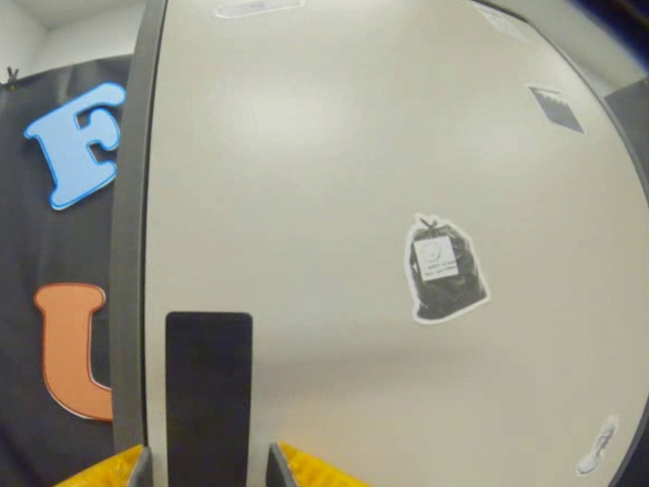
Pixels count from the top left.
1. What depth does the camera see the point at (x=375, y=438) at? Answer in centimetres.
~16.4 cm.
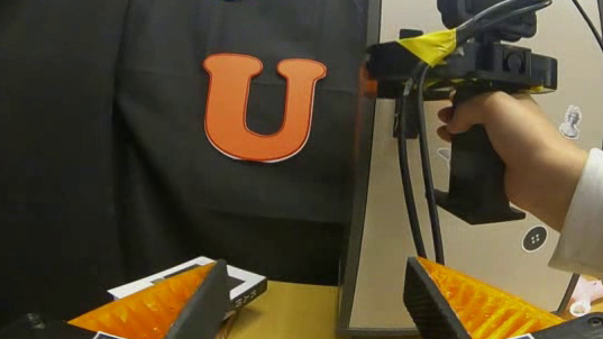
2. What depth does the camera see the point at (x=519, y=248) at? Answer in centimetres.
~44.7 cm.
